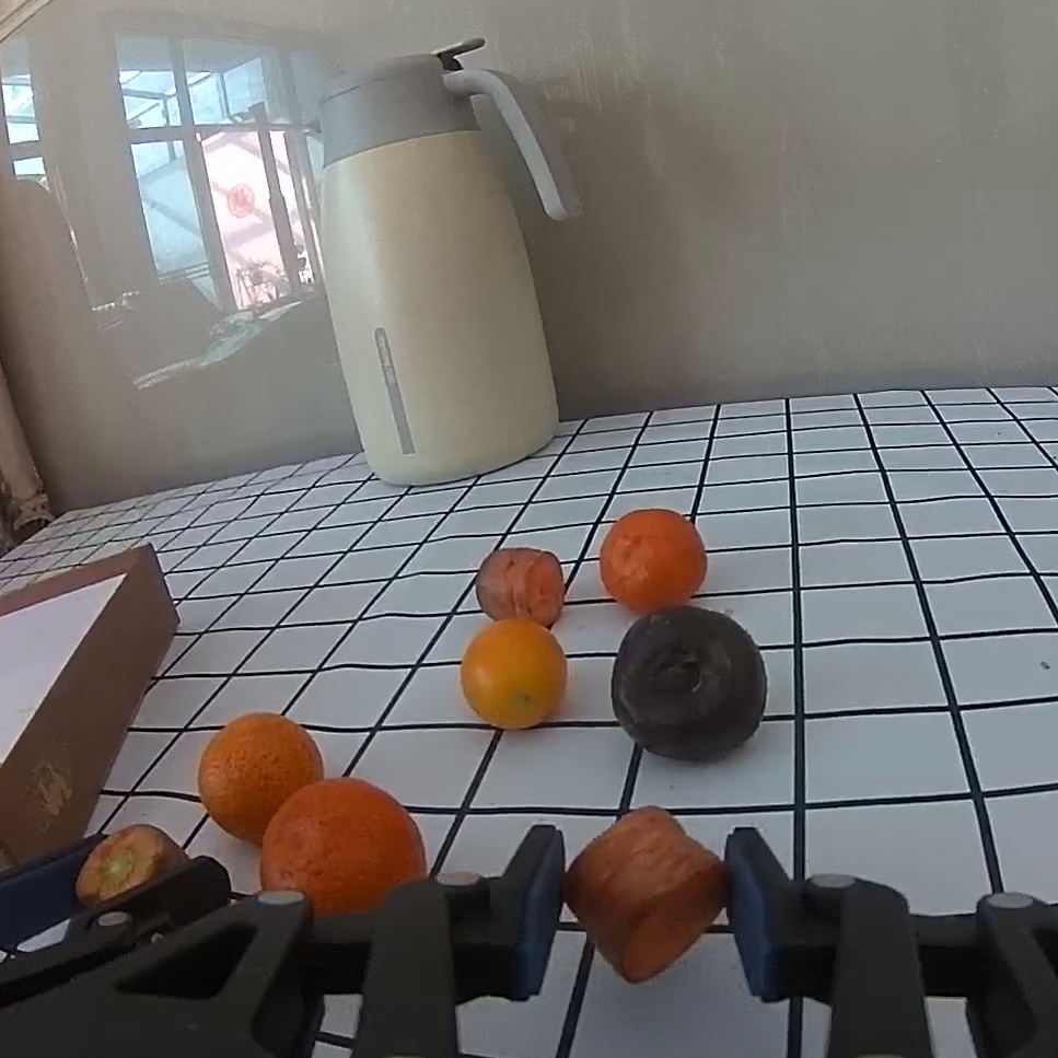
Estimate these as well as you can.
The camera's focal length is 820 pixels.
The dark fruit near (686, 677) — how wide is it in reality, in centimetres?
~4.3 cm.
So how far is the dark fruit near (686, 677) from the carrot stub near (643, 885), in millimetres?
~103 mm.
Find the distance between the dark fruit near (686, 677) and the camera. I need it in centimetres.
~22.1 cm.
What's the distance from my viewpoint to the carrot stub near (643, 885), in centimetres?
~12.3 cm.
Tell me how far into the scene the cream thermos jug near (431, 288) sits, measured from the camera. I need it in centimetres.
~43.0 cm.
